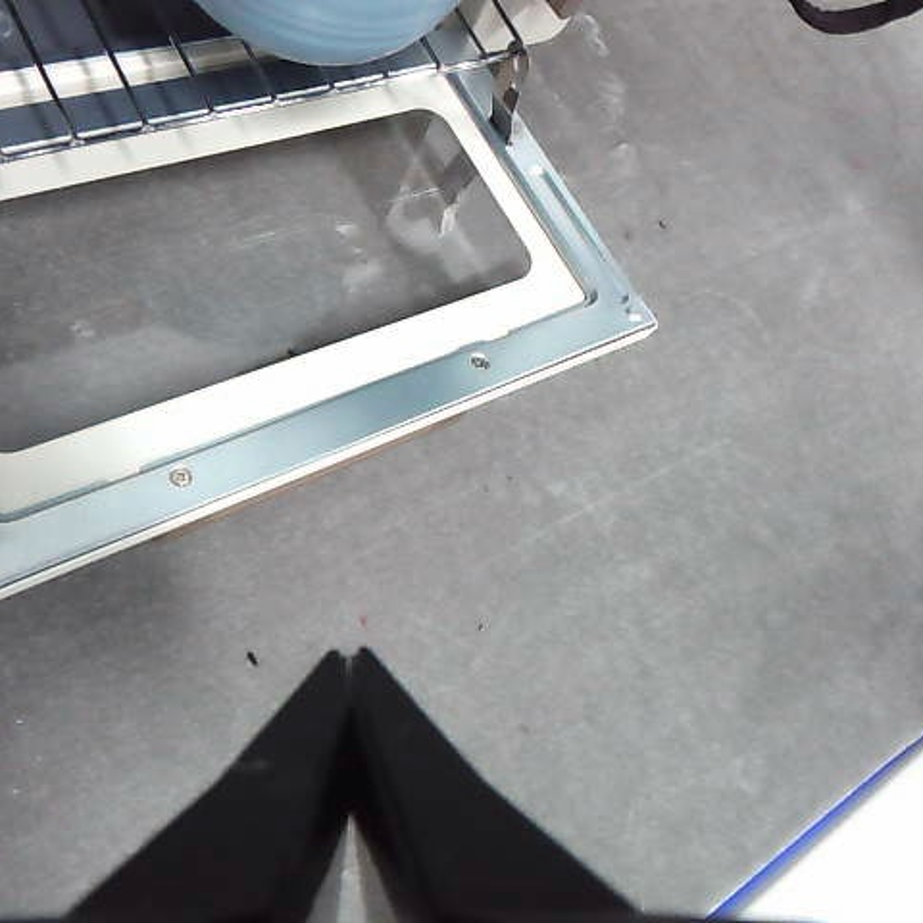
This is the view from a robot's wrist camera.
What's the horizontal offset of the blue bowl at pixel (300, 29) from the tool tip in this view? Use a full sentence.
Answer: The off-center distance of the blue bowl at pixel (300, 29) from the gripper centerline is 0.7 in left.
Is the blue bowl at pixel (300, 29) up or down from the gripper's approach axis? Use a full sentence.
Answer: In the gripper frame, pointing straight at the blue bowl at pixel (300, 29) requires the gripper to move up.
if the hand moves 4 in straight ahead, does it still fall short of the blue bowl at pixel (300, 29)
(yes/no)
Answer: Yes.
